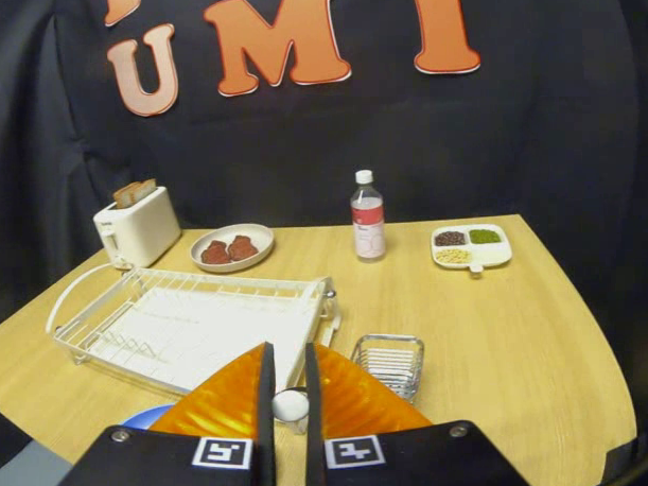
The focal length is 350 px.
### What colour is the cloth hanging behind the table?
The cloth is black.

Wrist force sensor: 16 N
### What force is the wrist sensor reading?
The wrist force sensor reads 16 N.

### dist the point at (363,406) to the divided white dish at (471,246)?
0.596 m.

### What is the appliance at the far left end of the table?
A toaster

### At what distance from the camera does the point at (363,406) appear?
0.099 m.

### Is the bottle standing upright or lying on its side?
The bottle is standing upright.

